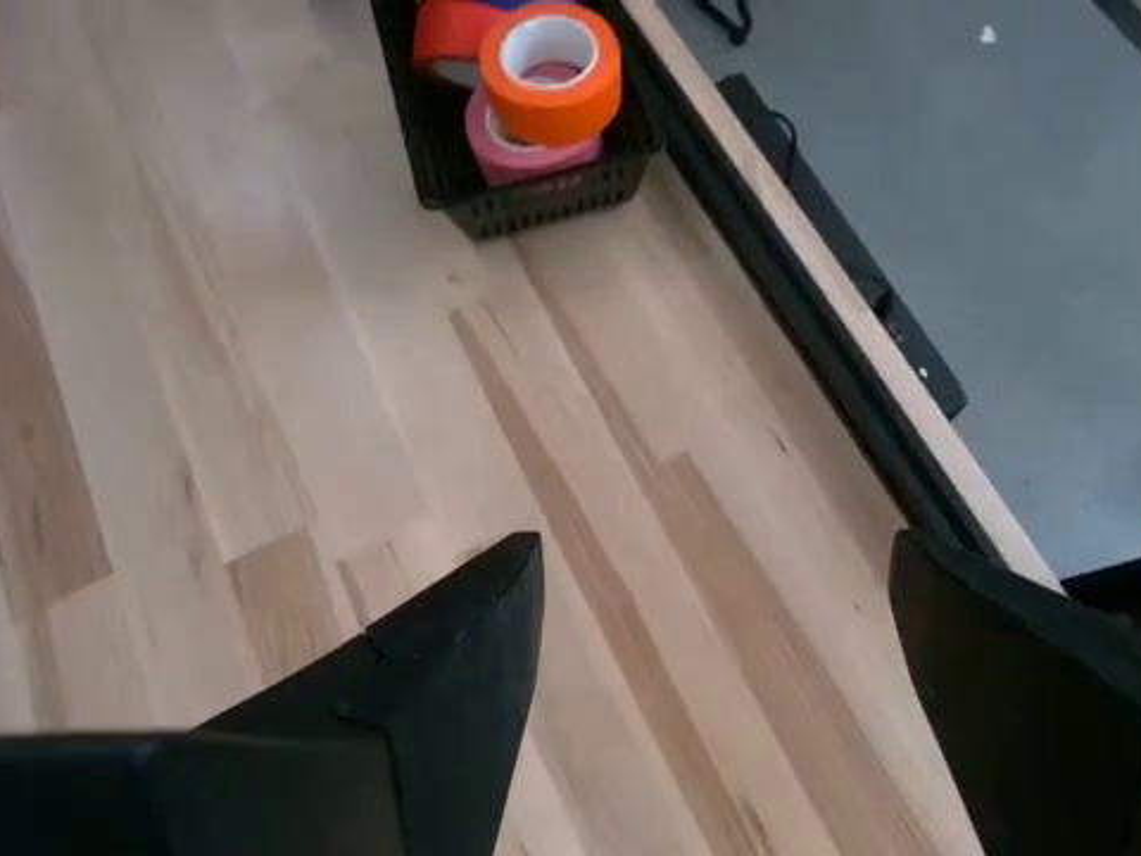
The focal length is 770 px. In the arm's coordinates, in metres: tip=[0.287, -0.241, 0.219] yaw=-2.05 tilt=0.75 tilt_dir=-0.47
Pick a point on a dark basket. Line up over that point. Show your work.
Dark basket: at (533, 203)
Where the gripper would land: (683, 684)
Offset right in the image ≈ -0.071 m
Offset up in the image ≈ 0.212 m
Image right, in the arm's axes = (cos(yaw), sin(yaw)) = (cos(-2.05), sin(-2.05)) = (-0.461, -0.887)
Image up, in the arm's axes = (-sin(yaw), cos(yaw)) = (0.887, -0.461)
Move = offset right · image right + offset up · image up = -0.071 · (-0.461, -0.887) + 0.212 · (0.887, -0.461) = (0.221, -0.035) m
Goal = tip + move = (0.287, -0.241) + (0.221, -0.035) = (0.508, -0.276) m
Length of the move = √(0.221² + (-0.035)²) = 0.224 m
Lined up already (within 0.02 m)? 0.224 ≥ 0.02, so no
